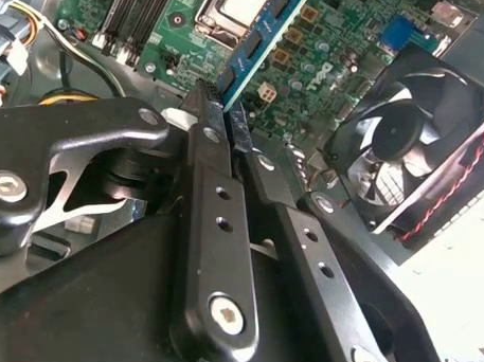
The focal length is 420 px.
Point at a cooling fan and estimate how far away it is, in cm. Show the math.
Position in the image: (399, 151)
Edges: (355, 206), (461, 76)
Span in the image = √((461 - 355)² + (206 - 76)²) = 168 px
Physical span ≈ 9.3 cm
Depth = focal length · physical span / span in the image = 420 · 9.3 / 168 = 23.3 cm
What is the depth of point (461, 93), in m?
0.22
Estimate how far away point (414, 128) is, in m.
0.24
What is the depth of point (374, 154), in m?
0.26
